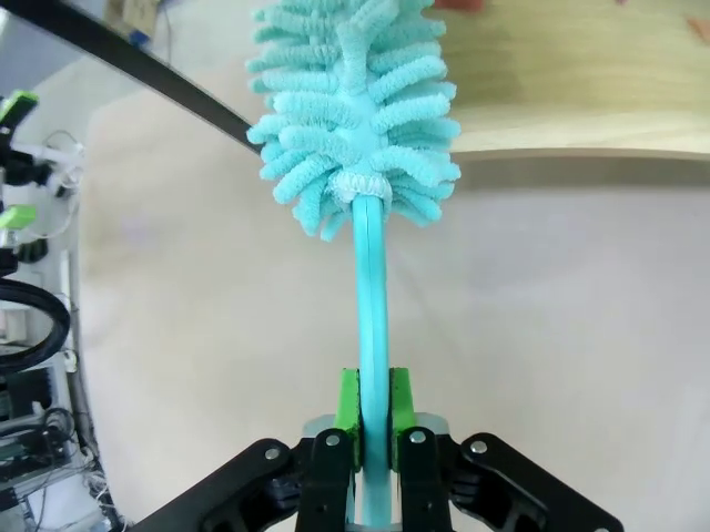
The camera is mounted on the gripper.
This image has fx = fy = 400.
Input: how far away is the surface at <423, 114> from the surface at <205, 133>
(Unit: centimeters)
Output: 35.8 centimeters
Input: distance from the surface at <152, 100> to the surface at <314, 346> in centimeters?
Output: 36.2 centimeters
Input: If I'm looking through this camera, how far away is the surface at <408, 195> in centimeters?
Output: 13.5 centimeters
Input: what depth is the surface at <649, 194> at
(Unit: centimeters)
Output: 29.7 centimeters
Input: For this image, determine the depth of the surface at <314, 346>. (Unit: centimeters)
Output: 37.4 centimeters
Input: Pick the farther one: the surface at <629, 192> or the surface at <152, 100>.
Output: the surface at <152, 100>
